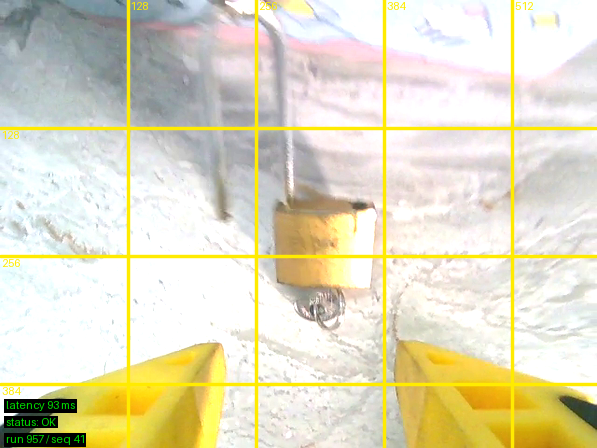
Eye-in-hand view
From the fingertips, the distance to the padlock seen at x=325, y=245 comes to 3.2 cm.
